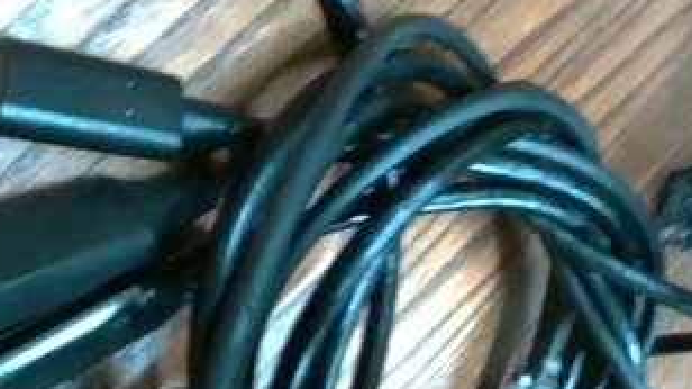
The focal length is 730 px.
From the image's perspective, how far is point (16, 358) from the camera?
3.61 inches

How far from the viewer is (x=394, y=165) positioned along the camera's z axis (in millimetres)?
107

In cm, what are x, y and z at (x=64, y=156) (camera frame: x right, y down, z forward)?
(-3.7, -0.5, 9.7)

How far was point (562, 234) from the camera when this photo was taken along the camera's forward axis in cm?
14.0

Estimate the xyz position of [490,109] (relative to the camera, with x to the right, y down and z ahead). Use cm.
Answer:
(2.3, -1.4, 11.5)

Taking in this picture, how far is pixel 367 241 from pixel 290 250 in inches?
0.54

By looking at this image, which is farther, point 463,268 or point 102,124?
point 463,268

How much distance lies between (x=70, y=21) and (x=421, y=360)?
9.7 centimetres

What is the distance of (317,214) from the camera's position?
0.338ft

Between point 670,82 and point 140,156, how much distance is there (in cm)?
14.9

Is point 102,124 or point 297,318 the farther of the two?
point 297,318

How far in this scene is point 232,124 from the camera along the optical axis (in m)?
0.105

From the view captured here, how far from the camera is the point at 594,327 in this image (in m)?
0.152

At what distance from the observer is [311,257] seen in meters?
0.122

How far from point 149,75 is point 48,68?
0.013 metres

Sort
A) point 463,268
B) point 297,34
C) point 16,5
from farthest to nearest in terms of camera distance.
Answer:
point 463,268 → point 297,34 → point 16,5

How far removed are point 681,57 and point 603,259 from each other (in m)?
0.079

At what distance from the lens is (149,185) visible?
0.099 m

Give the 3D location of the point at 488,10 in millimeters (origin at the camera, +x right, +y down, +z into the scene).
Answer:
(28, -36, 140)

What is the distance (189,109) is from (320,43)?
0.028 m

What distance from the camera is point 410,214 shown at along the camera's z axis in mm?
109

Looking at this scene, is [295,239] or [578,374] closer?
[295,239]

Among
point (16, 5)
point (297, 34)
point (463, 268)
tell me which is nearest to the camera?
point (16, 5)
